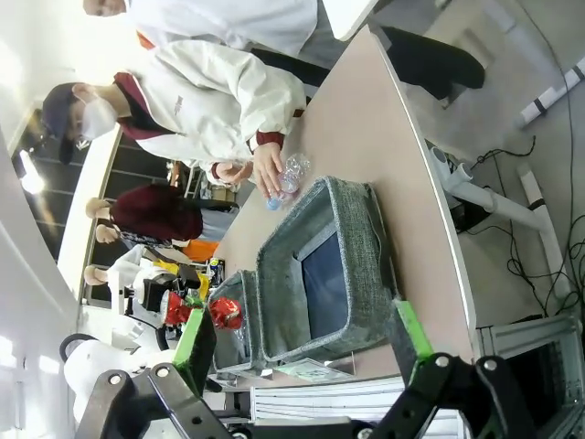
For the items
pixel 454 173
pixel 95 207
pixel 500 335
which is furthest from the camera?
pixel 95 207

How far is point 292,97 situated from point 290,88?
28 mm

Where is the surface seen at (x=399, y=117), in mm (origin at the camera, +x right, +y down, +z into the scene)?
(155, -157, 450)

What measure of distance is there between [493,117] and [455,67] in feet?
0.844

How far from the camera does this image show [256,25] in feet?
3.074

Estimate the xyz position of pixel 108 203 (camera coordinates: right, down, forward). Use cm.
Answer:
(-152.9, -18.2, 245.5)

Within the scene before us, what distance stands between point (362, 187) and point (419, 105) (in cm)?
127.8

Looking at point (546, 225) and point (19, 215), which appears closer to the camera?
point (546, 225)

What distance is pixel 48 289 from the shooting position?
11.530ft

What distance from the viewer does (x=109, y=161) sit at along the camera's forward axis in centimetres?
494.5

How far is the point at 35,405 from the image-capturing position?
8.357 ft

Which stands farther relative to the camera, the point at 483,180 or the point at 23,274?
the point at 23,274

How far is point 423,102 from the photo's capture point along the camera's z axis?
1.463 meters

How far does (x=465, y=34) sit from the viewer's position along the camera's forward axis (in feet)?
4.027

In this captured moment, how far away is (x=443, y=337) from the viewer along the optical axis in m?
0.330

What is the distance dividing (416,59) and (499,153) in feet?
1.577

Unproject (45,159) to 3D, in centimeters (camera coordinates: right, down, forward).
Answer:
(-414.9, -110.2, 439.2)

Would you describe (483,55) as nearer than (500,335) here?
No

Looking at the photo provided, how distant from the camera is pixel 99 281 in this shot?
2.525 meters

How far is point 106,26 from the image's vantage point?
9.596 feet

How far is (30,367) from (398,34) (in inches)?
171.69

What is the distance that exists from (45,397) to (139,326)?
4145 millimetres

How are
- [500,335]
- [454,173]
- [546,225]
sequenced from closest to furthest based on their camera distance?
1. [500,335]
2. [454,173]
3. [546,225]
